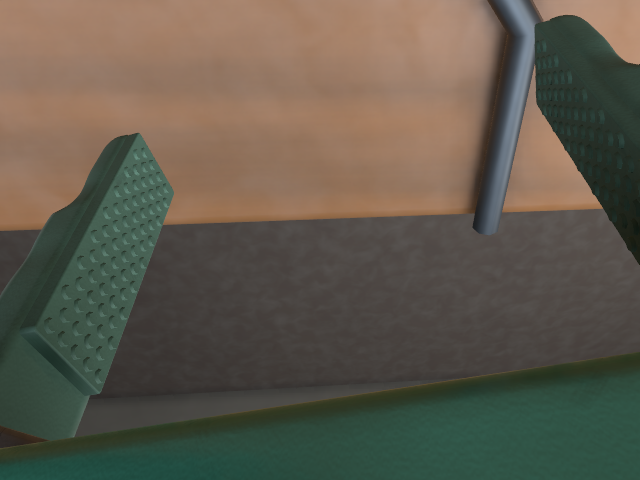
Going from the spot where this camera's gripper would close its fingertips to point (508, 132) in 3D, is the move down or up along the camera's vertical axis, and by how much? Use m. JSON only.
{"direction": "up", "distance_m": 0.021}

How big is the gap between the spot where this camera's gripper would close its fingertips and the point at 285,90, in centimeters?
12.4

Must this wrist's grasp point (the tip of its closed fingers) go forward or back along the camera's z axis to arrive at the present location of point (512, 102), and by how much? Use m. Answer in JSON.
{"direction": "forward", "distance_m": 0.112}

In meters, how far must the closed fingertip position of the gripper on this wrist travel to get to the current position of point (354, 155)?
0.146

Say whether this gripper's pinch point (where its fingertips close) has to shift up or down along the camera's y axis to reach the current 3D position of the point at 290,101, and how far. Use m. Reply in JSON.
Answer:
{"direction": "up", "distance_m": 0.036}

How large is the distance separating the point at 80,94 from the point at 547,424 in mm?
262

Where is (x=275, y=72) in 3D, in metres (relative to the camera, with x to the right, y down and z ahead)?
(-0.021, -0.080, 0.252)

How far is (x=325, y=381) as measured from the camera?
1778mm

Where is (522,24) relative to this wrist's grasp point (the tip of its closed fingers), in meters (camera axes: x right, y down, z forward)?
(0.085, -0.061, 0.086)

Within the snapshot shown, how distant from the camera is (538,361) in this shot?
5.875ft

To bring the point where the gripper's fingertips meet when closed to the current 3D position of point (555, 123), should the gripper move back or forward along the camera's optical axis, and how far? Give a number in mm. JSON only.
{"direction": "back", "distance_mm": 18}

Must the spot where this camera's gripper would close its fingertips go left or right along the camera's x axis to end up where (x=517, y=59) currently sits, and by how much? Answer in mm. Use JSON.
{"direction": "right", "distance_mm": 87}

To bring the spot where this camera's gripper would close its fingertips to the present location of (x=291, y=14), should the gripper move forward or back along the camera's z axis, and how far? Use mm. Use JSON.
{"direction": "forward", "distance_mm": 92}

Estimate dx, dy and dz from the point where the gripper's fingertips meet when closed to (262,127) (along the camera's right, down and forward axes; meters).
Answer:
(-0.033, -0.025, 0.129)

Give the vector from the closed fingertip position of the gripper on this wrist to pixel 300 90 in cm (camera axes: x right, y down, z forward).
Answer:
(-1.3, -4.1, 11.6)

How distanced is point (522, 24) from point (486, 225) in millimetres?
117

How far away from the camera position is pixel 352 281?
1.450 m

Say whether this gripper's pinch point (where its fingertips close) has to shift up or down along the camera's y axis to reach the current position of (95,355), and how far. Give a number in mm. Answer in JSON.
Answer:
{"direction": "down", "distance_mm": 57}

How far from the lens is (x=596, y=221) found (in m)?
1.363

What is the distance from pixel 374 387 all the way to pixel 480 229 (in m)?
1.569
